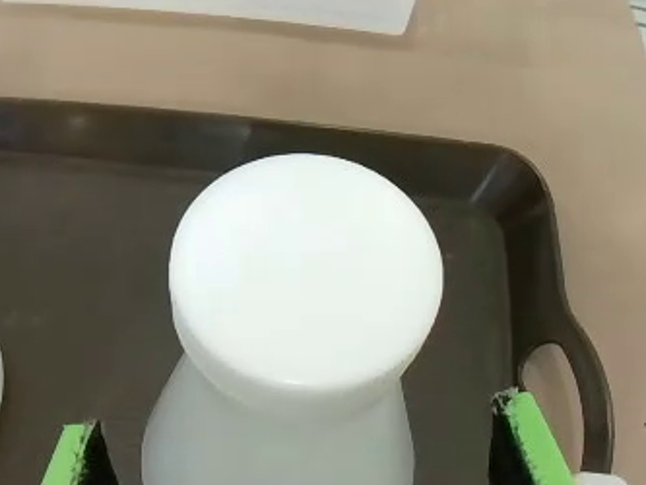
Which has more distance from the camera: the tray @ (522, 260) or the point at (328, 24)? point at (328, 24)
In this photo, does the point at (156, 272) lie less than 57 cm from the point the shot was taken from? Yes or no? yes
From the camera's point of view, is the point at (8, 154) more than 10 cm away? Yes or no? yes
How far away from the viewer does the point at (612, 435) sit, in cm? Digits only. 26.3
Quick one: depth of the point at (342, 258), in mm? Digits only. 123
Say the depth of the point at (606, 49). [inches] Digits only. 17.6
